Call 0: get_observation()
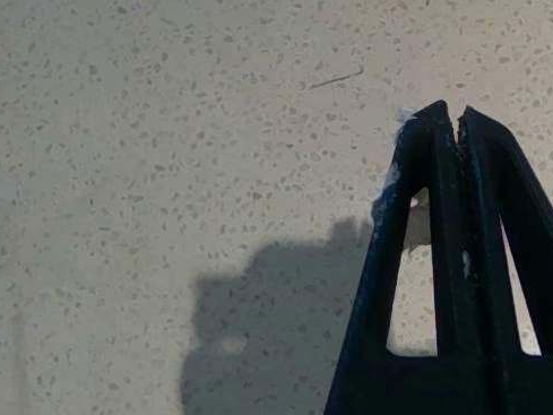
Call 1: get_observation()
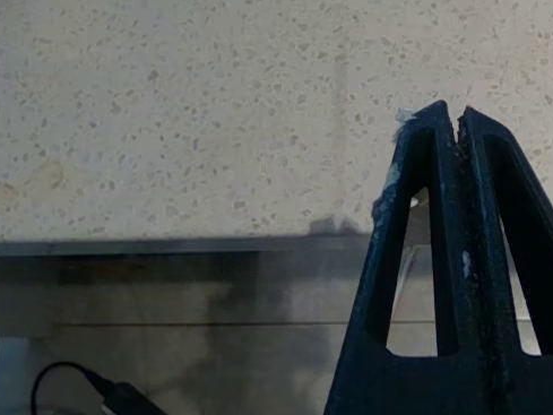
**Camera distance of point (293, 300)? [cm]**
around 118.9 centimeters

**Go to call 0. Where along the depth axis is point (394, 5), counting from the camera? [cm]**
around 33.8 centimeters

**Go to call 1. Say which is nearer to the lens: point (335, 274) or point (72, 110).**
point (72, 110)

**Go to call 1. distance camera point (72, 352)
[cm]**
around 124.6 centimeters

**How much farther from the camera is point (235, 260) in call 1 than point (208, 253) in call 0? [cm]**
89.1 centimeters

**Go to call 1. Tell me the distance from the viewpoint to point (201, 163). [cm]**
around 32.9 centimeters

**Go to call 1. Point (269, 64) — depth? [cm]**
around 33.1 centimeters

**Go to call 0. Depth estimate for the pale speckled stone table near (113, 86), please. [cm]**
around 36.0 centimeters

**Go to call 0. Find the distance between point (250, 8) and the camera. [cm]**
around 35.4 centimeters

